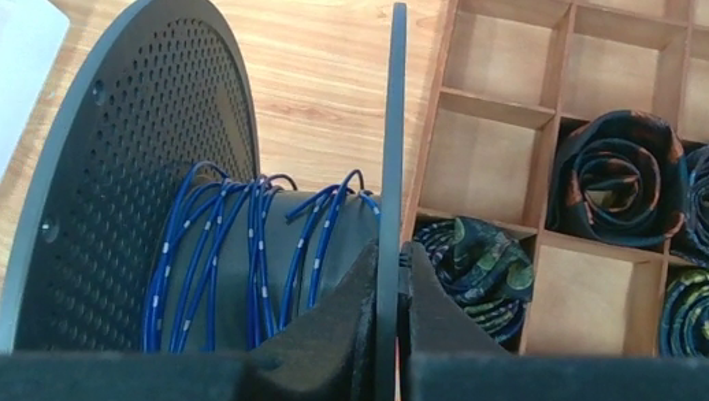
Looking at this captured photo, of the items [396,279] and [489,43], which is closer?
[396,279]

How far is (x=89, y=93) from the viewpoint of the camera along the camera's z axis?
4.91 inches

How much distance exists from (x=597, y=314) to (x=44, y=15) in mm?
462

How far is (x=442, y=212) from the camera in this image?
386 mm

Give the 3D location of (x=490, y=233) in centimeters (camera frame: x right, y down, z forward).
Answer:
(8.5, 2.0, 35.7)

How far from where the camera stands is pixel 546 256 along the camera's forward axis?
416 millimetres

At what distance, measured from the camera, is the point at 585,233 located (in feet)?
1.193

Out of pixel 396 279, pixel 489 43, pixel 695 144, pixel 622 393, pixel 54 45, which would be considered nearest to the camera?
pixel 622 393

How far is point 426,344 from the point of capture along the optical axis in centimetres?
8.2

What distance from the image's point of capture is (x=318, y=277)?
0.521ft

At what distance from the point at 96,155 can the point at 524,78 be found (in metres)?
0.372

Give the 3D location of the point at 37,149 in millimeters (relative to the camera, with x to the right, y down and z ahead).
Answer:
(-238, -39, 474)

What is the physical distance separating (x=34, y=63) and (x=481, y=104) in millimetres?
336

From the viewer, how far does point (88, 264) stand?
0.417ft

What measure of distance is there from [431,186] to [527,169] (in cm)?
7.3

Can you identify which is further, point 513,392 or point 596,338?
point 596,338

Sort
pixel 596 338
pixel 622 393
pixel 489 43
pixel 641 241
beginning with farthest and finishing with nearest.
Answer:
pixel 489 43 > pixel 596 338 > pixel 641 241 > pixel 622 393

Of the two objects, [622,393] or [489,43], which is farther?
[489,43]

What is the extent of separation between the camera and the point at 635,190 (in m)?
0.381

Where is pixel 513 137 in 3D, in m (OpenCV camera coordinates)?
(0.121, -0.048, 0.433)

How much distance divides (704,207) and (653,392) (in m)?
0.417

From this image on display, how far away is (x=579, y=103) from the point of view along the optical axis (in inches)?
16.97

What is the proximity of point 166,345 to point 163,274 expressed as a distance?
0.018 meters
